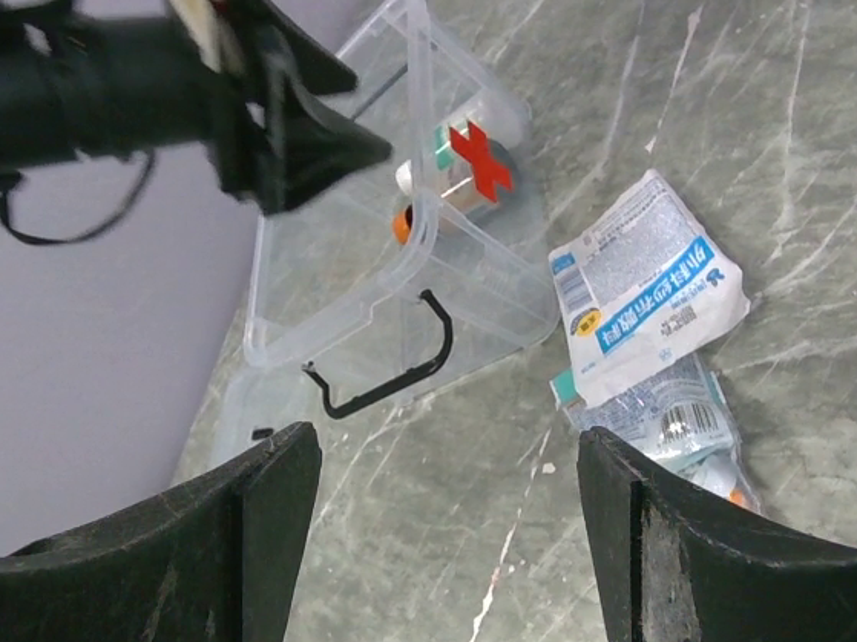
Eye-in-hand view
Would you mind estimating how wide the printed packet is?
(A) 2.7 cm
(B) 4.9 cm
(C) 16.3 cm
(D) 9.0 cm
D

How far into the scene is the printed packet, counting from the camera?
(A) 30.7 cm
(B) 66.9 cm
A

